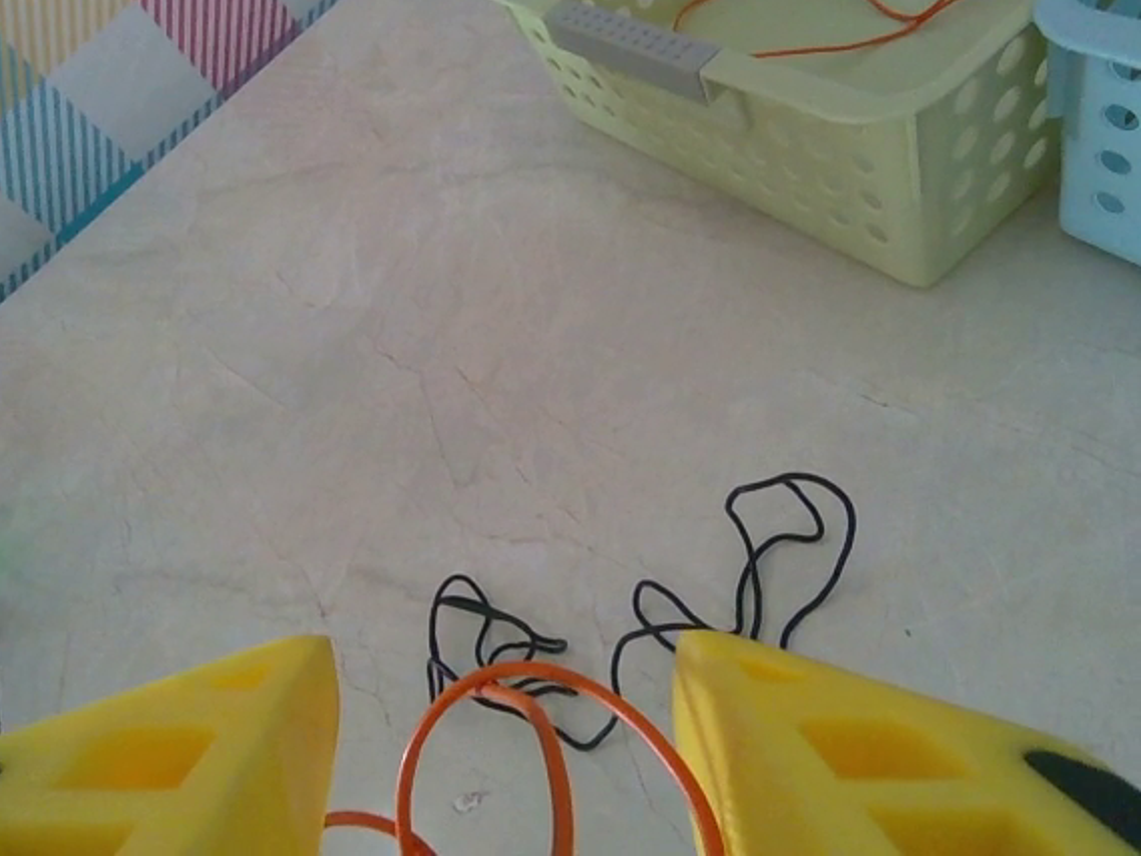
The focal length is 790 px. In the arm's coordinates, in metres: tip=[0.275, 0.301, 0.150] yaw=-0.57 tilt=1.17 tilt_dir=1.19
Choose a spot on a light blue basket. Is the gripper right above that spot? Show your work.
Light blue basket: at (1089, 5)
Where the gripper would land: (739, 834)
Offset right in the picture ≈ 0.126 m
Offset up in the picture ≈ 0.148 m
Picture right, in the arm's axes = (cos(yaw), sin(yaw)) = (cos(-0.57), sin(-0.57)) = (0.842, -0.540)
Picture up, in the arm's axes = (-sin(yaw), cos(yaw)) = (0.540, 0.842)
Move = offset right · picture right + offset up · picture up = 0.126 · (0.842, -0.540) + 0.148 · (0.540, 0.842) = (0.186, 0.057) m
Goal = tip + move = (0.275, 0.301) + (0.186, 0.057) = (0.461, 0.358) m
Distance to move = √(0.186² + 0.057²) = 0.195 m
Lined up (within 0.02 m)? 0.195 ≥ 0.02, so no
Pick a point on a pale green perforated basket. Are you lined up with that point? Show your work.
Pale green perforated basket: at (893, 153)
Where the gripper would land: (739, 834)
Offset right in the picture ≈ 0.080 m
Offset up in the picture ≈ 0.135 m
Picture right, in the arm's axes = (cos(yaw), sin(yaw)) = (cos(-0.57), sin(-0.57)) = (0.842, -0.540)
Picture up, in the arm's axes = (-sin(yaw), cos(yaw)) = (0.540, 0.842)
Move = offset right · picture right + offset up · picture up = 0.080 · (0.842, -0.540) + 0.135 · (0.540, 0.842) = (0.140, 0.070) m
Goal = tip + move = (0.275, 0.301) + (0.140, 0.070) = (0.415, 0.371) m
Distance to move = √(0.140² + 0.070²) = 0.157 m
Lined up (within 0.02 m)? 0.157 ≥ 0.02, so no
